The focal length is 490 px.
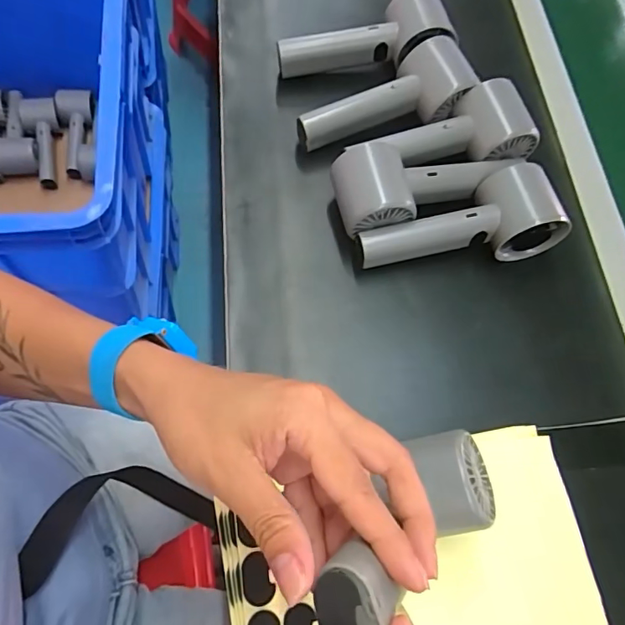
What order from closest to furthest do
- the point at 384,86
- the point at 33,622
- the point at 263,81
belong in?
the point at 33,622 → the point at 384,86 → the point at 263,81

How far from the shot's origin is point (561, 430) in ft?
1.162

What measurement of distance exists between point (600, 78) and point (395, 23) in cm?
67.8

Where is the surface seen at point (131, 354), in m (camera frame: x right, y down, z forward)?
(-0.090, 0.021, 0.247)

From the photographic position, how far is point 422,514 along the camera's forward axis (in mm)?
209

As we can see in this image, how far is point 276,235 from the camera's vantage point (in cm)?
39.9

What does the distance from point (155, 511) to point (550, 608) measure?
1.167 feet

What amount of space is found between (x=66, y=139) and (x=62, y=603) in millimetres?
777

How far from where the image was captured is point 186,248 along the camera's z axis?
3.994ft

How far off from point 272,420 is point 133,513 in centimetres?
33.7

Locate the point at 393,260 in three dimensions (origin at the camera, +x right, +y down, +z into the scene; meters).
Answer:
(0.062, -0.040, 0.381)

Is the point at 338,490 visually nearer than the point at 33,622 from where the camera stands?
Yes

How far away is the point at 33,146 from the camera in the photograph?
0.803 metres

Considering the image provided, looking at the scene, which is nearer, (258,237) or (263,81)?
(258,237)

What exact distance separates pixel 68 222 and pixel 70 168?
1.422 feet

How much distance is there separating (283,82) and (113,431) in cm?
36.6

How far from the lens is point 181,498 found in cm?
48.3

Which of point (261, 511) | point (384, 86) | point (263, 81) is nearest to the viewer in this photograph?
point (261, 511)

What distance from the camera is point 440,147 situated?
40.8cm

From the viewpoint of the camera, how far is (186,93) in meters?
1.362

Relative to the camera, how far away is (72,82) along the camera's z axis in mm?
823

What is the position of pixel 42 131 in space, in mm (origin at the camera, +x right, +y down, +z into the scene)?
(-446, -299, 815)

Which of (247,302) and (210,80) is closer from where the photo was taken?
(247,302)
